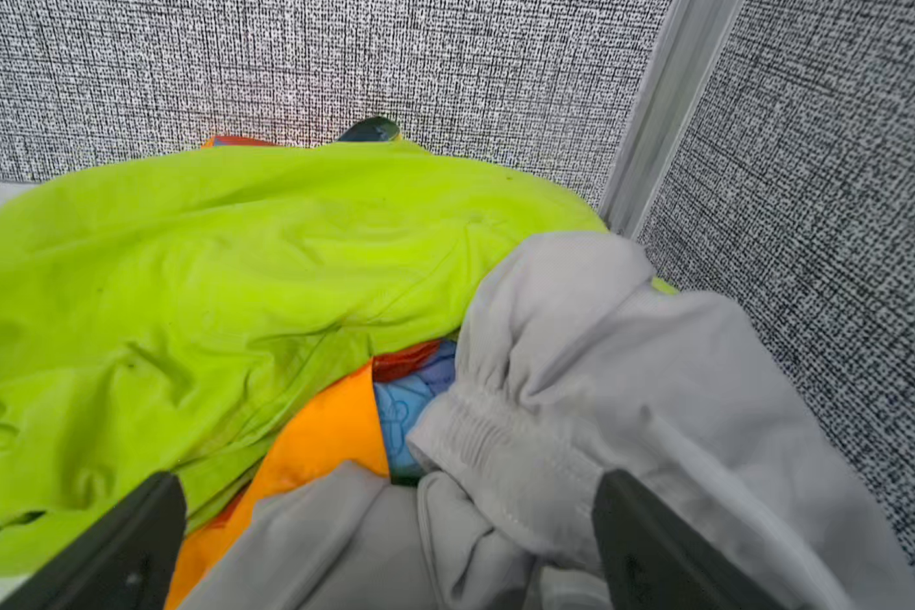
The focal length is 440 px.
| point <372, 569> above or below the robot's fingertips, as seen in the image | below |
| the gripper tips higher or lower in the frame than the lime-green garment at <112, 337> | lower |
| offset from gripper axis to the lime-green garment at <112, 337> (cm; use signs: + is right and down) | (-13.2, 4.0) |
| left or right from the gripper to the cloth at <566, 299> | right |
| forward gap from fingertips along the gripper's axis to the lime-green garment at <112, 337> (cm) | 10.8 |
